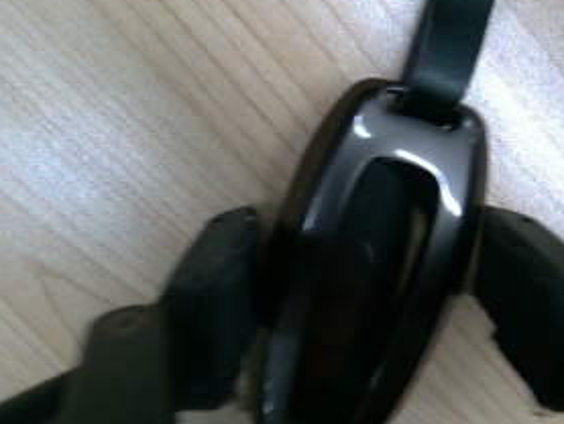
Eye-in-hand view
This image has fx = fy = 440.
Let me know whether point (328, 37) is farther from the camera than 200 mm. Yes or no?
no
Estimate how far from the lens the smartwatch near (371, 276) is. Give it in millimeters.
83 mm
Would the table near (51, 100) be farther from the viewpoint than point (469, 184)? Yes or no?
yes
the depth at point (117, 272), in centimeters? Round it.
11 cm
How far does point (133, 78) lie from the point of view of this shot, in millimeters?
103 mm
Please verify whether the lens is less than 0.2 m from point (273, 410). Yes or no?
yes
